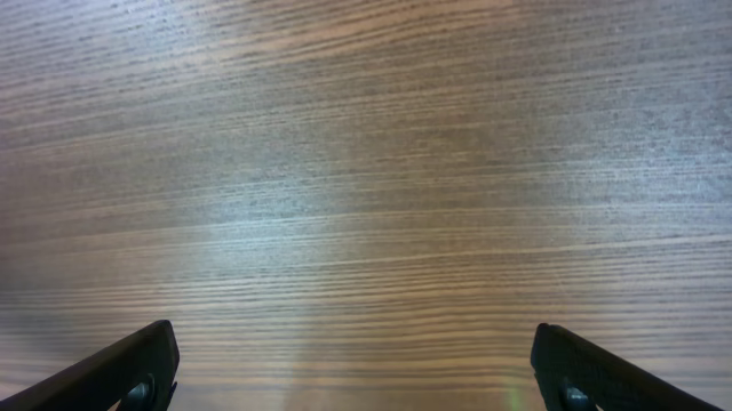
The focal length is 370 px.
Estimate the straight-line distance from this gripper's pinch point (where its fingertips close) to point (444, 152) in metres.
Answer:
0.110

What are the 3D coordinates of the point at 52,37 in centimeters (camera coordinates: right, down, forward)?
(-14.1, -7.6, 16.7)

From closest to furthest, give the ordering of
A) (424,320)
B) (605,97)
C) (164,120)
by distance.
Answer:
(605,97) < (164,120) < (424,320)

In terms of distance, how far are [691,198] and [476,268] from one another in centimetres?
10.9

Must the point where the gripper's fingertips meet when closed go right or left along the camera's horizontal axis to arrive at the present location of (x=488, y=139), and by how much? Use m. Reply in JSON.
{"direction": "right", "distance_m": 0.059}

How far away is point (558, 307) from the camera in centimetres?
23.0

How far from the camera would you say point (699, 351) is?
0.781ft

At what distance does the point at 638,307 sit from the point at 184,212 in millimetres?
279

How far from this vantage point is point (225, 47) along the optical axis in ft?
0.529

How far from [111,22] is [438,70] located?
0.144 metres

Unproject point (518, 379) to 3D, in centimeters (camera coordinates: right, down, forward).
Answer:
(11.8, 13.3, 27.8)

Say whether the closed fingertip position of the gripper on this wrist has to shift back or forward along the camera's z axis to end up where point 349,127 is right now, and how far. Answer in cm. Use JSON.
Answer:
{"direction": "forward", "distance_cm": 8.2}

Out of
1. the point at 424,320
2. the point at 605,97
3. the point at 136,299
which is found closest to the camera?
the point at 605,97

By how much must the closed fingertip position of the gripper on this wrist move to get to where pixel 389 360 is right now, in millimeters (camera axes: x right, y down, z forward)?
(21, 84, 188)

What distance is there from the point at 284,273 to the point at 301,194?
0.065 metres

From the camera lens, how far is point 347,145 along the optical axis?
0.182 metres

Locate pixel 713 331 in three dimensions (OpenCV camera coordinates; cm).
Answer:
(21.6, 7.9, 22.7)

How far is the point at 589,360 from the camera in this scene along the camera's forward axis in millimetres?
74

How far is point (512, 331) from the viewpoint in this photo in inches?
9.73

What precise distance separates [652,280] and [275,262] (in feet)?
0.729

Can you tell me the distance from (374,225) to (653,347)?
20.5 cm

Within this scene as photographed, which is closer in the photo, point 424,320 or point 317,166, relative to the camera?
point 317,166

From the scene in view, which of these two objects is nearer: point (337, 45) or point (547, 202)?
point (337, 45)

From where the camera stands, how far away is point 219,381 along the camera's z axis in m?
0.333

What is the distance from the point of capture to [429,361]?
27.7cm

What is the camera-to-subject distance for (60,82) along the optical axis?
0.591 ft

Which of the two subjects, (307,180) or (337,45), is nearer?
(337,45)
